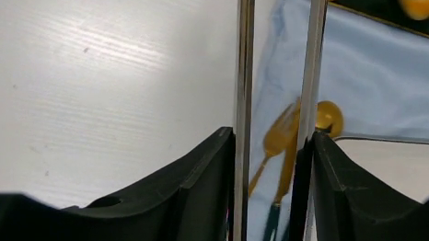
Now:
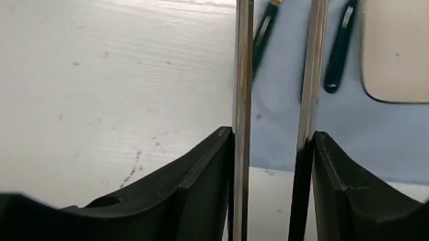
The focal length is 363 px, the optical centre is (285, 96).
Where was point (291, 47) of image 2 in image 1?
[253, 231]
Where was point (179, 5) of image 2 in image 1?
hidden
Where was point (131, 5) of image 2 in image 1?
hidden
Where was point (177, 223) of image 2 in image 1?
on the gripper
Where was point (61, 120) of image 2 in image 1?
out of view
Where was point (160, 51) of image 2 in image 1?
hidden
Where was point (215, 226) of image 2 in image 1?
on the gripper
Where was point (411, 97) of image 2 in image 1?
out of view
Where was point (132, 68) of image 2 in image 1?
out of view
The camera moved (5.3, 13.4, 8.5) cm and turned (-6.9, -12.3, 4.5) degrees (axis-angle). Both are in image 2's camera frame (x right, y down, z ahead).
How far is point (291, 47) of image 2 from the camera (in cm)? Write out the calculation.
Same point in image 1: (253, 231)
Lens distortion: small
Corrected for the turn = (253, 231) rotated by (6.9, 12.3, -4.5) degrees = (340, 183)
Disparity in y = 183 − 47 = 136 px
Pixels from centre = 183 − 96 = 87 px
Depth = (focal length × move down − pixels from centre × move ahead) ÷ disparity = (363 × 13.4 − 87 × 8.5) ÷ 136 = (4864.2 − 739.5) ÷ 136 = 4124.7 ÷ 136 = 30.3 cm
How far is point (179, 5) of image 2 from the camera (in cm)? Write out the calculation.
Same point in image 1: hidden, so can't triangulate
Estimated depth ≈ 29.3 cm
